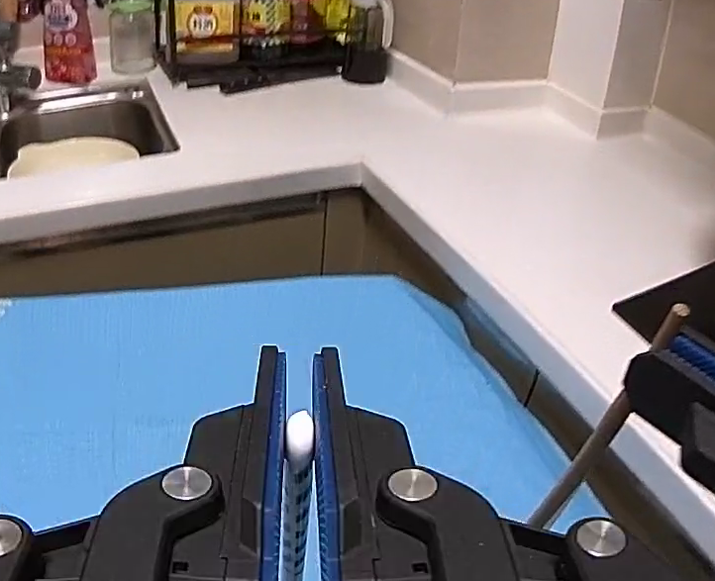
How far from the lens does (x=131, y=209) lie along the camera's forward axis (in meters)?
0.716

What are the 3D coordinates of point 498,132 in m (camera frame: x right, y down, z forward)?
(0.234, -0.254, 0.956)

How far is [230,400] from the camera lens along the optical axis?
52.6 cm

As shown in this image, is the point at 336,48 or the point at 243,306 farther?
the point at 336,48

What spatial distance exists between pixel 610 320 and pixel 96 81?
3.239 feet

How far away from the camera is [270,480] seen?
0.086m

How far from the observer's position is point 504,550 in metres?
0.070

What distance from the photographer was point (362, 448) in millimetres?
92

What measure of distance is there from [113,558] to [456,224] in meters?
0.672

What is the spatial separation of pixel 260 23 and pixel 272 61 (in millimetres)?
80

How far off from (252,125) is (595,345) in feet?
2.014

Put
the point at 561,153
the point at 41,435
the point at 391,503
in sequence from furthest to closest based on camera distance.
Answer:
the point at 561,153, the point at 41,435, the point at 391,503

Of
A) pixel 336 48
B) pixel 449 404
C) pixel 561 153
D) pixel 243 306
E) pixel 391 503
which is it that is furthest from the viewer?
pixel 336 48

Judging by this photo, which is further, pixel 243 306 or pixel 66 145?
pixel 66 145

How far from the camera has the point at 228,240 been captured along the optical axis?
2.650ft

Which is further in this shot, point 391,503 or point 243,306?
point 243,306

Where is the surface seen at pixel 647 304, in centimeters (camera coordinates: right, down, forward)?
(31.2, 2.2, 60.5)

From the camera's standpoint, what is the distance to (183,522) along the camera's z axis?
7.5 centimetres

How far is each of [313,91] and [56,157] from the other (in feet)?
1.527

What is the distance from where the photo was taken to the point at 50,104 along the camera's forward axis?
970 millimetres

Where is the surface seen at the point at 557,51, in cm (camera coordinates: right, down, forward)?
(37.0, -41.9, 100.2)

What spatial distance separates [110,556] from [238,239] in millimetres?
766

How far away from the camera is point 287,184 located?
0.799 m
